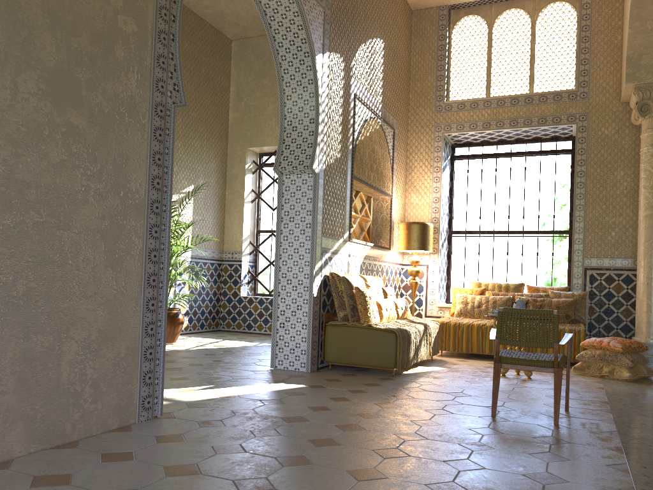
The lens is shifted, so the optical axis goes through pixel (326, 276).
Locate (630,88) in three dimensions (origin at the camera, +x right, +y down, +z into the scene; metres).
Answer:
(5.80, -3.59, 10.78)

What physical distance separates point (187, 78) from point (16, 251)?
10.8 meters

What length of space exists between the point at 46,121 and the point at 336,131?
18.9 ft

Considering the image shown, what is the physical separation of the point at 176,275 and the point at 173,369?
165 inches

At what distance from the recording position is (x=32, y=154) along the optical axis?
4.24m

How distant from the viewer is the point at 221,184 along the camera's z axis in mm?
15253

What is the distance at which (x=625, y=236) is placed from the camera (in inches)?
453

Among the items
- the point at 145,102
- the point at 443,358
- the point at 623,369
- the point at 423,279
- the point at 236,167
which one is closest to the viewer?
the point at 145,102

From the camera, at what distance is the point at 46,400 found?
14.5 feet

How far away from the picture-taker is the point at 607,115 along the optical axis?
38.4 feet

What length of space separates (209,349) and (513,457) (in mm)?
7496

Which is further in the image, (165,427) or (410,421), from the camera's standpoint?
(410,421)

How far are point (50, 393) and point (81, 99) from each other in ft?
7.81

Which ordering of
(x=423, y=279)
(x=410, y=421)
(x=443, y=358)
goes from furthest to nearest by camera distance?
1. (x=423, y=279)
2. (x=443, y=358)
3. (x=410, y=421)

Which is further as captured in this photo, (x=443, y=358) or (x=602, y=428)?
(x=443, y=358)

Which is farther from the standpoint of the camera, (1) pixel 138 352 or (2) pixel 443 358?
(2) pixel 443 358

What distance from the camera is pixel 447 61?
13.2 m

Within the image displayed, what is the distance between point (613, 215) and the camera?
38.1 ft

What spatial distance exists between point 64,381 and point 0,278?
1.01 meters

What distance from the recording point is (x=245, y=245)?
15.3 meters

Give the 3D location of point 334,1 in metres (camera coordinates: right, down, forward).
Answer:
(0.13, -4.50, 9.24)

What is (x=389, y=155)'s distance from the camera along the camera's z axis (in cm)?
1216

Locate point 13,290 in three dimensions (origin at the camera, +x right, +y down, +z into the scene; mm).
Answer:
(-2290, 103, 4125)
